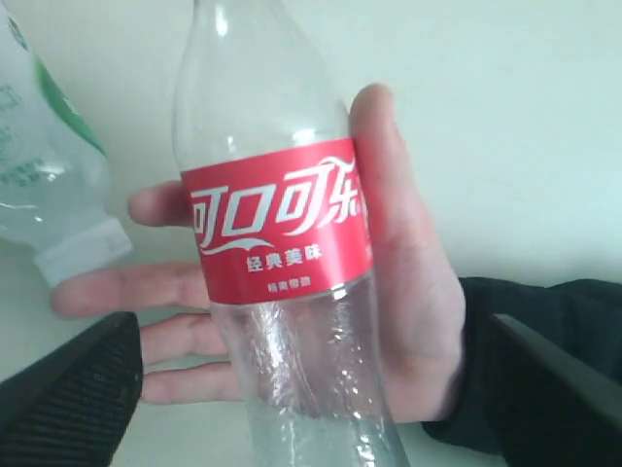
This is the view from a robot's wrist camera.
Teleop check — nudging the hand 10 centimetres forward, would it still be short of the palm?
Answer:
No
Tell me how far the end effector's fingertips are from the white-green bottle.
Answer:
Approx. 15.2 centimetres
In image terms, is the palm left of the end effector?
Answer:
No
